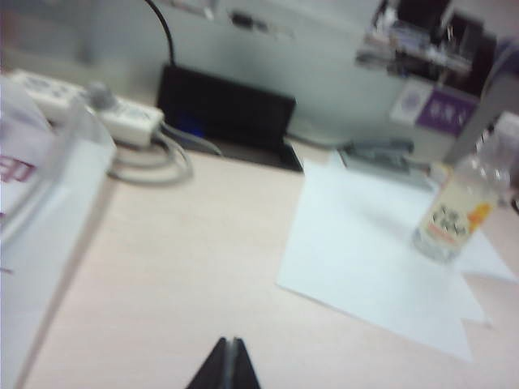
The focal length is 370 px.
How far into the scene is the bottle at (467, 198), counting from the camera (inches)?
17.6 in
Which side of the fingers is the white power strip at (130, 121) on, and how far over (inches)?
6.6 in left
Test item: indicate whether the bottle at (467, 198) is located left or right of the gripper.
Right
How far in the gripper's pointing direction does the white power strip at (130, 121) lie beyond the fingertips (inches)?
15.3 in
